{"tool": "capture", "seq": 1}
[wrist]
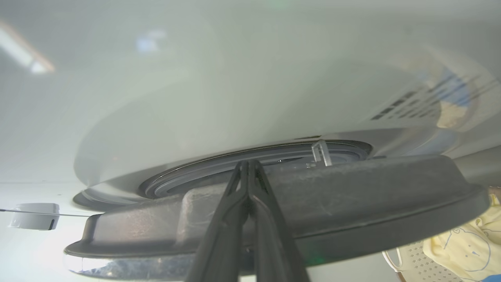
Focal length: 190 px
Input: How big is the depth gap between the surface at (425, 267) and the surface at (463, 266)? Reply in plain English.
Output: The depth of the surface at (425, 267) exceeds that of the surface at (463, 266) by 10.6 cm.
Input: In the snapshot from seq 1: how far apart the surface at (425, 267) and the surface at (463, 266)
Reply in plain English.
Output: The surface at (463, 266) lies at a distance from the surface at (425, 267) of about 12.7 cm.
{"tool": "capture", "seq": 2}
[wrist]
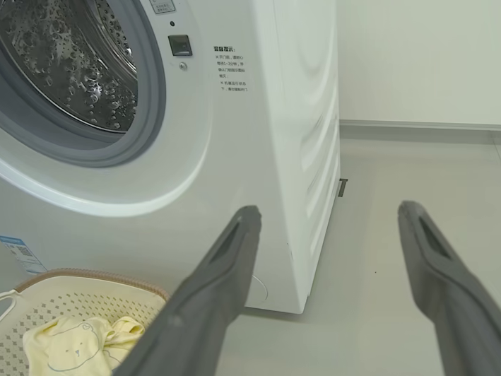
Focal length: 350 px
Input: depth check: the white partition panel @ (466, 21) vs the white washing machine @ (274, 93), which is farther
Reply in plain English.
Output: Out of the white partition panel @ (466, 21) and the white washing machine @ (274, 93), the one further from the camera is the white partition panel.
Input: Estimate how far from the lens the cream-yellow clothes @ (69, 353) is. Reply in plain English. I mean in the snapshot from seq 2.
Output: By my estimate, the cream-yellow clothes @ (69, 353) are 52.1 cm from the camera.
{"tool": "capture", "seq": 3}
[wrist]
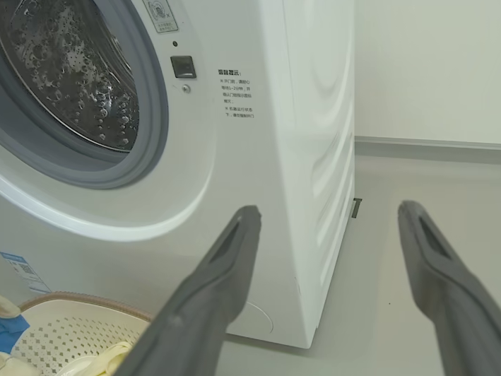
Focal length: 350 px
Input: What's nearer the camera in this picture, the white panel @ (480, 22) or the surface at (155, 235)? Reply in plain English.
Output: In this photo, of the white panel @ (480, 22) and the surface at (155, 235), the one closer to the camera is the surface at (155, 235).
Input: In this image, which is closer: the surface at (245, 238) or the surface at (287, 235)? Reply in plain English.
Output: Of the surface at (245, 238) and the surface at (287, 235), nearest the camera position is the surface at (245, 238).
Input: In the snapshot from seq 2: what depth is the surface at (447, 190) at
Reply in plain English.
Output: The distance between the lens and the surface at (447, 190) is 80.2 cm.
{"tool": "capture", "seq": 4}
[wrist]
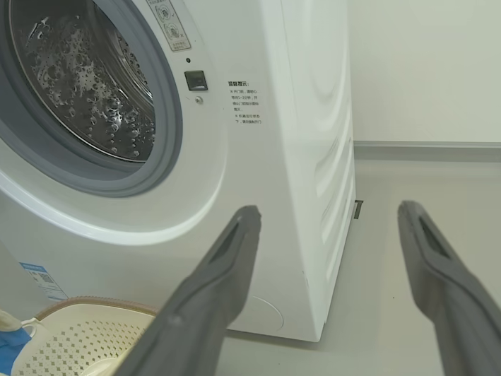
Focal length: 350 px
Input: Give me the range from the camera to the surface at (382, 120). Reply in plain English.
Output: The distance between the lens and the surface at (382, 120) is 95.7 cm.
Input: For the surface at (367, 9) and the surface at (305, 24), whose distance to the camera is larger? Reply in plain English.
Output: Between the surface at (305, 24) and the surface at (367, 9), the one that lies farther from the camera is the surface at (367, 9).
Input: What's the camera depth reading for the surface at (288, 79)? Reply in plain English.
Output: The distance between the lens and the surface at (288, 79) is 36.7 cm.
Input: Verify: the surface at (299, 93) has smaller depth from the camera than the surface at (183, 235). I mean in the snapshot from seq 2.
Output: yep
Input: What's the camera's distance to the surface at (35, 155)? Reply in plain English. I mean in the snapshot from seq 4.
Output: The surface at (35, 155) is at a depth of 57.1 cm.
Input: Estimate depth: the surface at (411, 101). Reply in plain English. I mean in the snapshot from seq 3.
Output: Relative to the camera, the surface at (411, 101) sits at a depth of 86.9 cm.
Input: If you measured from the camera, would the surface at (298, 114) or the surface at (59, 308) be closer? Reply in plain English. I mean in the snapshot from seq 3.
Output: Between the surface at (298, 114) and the surface at (59, 308), the one that comes first in depth is the surface at (298, 114).
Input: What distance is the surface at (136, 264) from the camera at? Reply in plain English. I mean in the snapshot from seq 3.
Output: Looking through the camera, the surface at (136, 264) is about 56.9 cm away.
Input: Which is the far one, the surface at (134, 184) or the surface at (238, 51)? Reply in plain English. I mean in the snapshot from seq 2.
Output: Between the surface at (134, 184) and the surface at (238, 51), the more distant from the lens is the surface at (134, 184).
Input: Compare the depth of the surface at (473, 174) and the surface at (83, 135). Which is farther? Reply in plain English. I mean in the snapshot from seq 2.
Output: Of the two, the surface at (473, 174) and the surface at (83, 135), the farther is the surface at (473, 174).
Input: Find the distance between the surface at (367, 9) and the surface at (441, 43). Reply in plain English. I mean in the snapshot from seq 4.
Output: The direct distance between the surface at (367, 9) and the surface at (441, 43) works out to 20.4 cm.
